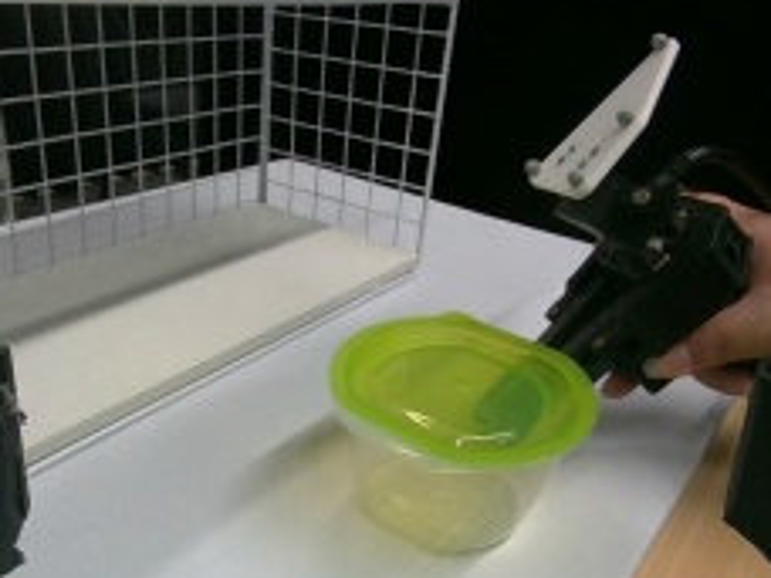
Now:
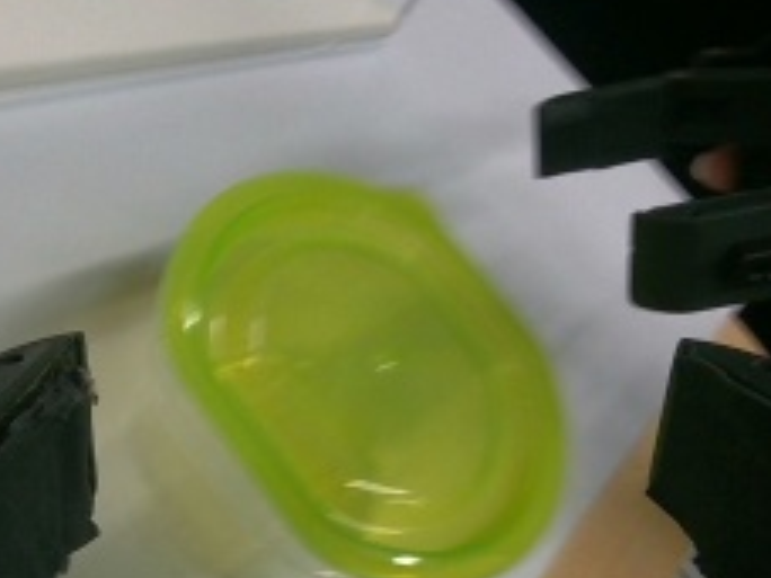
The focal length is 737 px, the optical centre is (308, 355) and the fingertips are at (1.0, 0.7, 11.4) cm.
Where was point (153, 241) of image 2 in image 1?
[320, 414]
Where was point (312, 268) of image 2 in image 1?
[407, 362]
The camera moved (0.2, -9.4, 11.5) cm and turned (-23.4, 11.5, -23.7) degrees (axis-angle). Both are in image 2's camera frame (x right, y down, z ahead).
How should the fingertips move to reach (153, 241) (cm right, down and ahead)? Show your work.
Same point in image 1: (320, 414)
Lens distortion: small
Without the rotation = (320, 414) rotated by (23.4, -11.5, 23.7) degrees = (208, 78)
Disparity in y = 78 − 241 = -163 px
Pixels from centre = 78 − 355 = -277 px
Depth = (focal length × move down − pixels from centre × move ahead) / disparity = (737 × (-9.4) − (-277) × 11.5) / (-163) = (-6927.8 − (-3185.5)) / (-163) = -3742.3 / (-163) = 23.0 cm
Right of the camera = (x − centre x) × depth / focal length = (153 − 308) × 23.0 / 737 = -4.8 cm
Down from the camera = (y − centre y) × depth / focal length = (241 − 355) × 23.0 / 737 = -3.6 cm
From the fingertips = (right, down, depth) − fingertips = (-4.8, -3.6, 23.0) − (1.0, 0.7, 11.4) = (-5.8, -4.3, 11.6) cm
Between the fingers? no
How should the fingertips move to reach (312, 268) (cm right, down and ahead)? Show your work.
Same point in image 1: (407, 362)
Lens distortion: small
Without the rotation = (407, 362) rotated by (23.4, -11.5, 23.7) degrees = (316, 66)
Disparity in y = 66 − 268 = -202 px
Pixels from centre = 66 − 355 = -289 px
Depth = (focal length × move down − pixels from centre × move ahead) / disparity = (737 × (-9.4) − (-289) × 11.5) / (-202) = (-6927.8 − (-3323.5)) / (-202) = -3604.3 / (-202) = 17.8 cm
Right of the camera = (x − centre x) × depth / focal length = (312 − 308) × 17.8 / 737 = 0.1 cm
Down from the camera = (y − centre y) × depth / focal length = (268 − 355) × 17.8 / 737 = -2.1 cm
From the fingertips = (right, down, depth) − fingertips = (0.1, -2.1, 17.8) − (1.0, 0.7, 11.4) = (-0.9, -2.8, 6.4) cm
Between the fingers? no
